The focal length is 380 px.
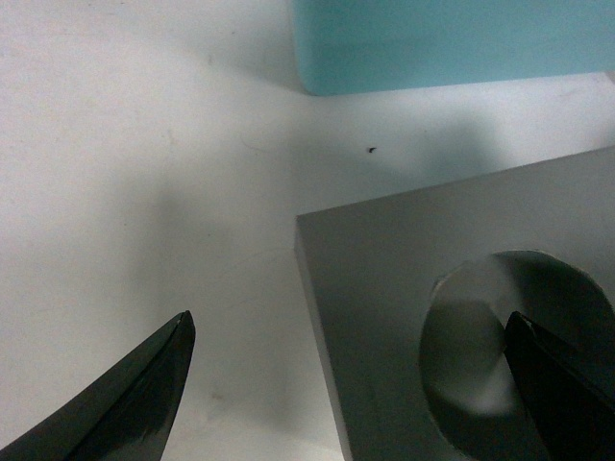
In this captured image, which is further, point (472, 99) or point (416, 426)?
point (472, 99)

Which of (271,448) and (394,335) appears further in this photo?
(271,448)

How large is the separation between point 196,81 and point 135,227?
0.073 meters

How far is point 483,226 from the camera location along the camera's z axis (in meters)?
0.096

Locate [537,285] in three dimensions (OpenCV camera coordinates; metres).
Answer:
(0.062, 0.013, 0.102)

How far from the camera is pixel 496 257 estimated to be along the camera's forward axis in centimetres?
9.9

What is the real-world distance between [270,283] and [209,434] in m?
0.065

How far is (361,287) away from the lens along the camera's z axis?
0.301 ft

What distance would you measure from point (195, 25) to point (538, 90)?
6.72 inches

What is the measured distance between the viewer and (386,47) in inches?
5.68

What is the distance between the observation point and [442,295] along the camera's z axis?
0.098m

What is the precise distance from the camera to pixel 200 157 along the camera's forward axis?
17.2 centimetres

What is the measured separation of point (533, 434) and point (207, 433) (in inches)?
4.61

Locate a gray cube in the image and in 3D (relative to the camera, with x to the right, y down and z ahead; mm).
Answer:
(384, 249), at (19, 3, 94)

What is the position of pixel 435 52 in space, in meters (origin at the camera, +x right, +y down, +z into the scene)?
(0.051, -0.073, 0.151)

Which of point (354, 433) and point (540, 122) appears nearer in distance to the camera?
point (354, 433)

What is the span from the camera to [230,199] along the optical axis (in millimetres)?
170

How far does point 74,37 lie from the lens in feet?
0.579
